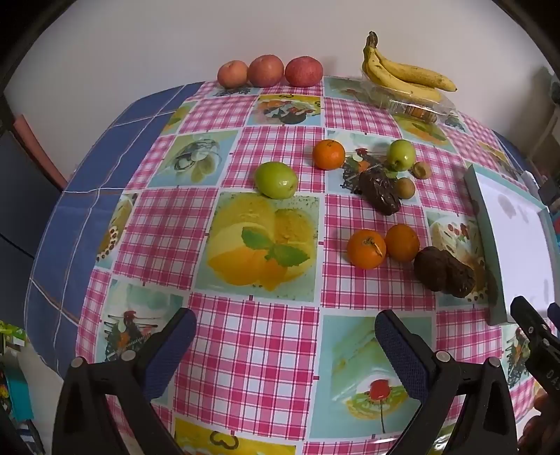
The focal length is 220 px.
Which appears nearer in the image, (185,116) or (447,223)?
(447,223)

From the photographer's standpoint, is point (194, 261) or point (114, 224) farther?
point (114, 224)

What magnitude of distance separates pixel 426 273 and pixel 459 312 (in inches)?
2.74

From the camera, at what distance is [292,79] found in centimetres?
32.9

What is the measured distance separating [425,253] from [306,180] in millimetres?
150

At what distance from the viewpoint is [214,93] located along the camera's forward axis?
1.165ft

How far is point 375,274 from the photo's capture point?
0.612ft

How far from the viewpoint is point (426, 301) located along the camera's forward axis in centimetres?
17.1

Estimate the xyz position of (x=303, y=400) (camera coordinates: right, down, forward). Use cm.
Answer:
(1.6, 12.5, 14.1)

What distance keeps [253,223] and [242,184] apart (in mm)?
55

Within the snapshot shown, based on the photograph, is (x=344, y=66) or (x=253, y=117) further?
(x=344, y=66)

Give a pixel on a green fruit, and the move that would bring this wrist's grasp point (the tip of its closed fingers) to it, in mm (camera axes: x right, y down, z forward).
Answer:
[275, 179], offset (-7, -99, 71)

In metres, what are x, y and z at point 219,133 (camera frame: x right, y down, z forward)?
(-0.097, -0.171, 0.285)

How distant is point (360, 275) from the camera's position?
187 millimetres

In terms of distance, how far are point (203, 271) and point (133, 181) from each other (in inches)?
8.10

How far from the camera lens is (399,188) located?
0.210m

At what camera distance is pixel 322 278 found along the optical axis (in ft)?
0.617

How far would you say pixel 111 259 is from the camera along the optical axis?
206mm
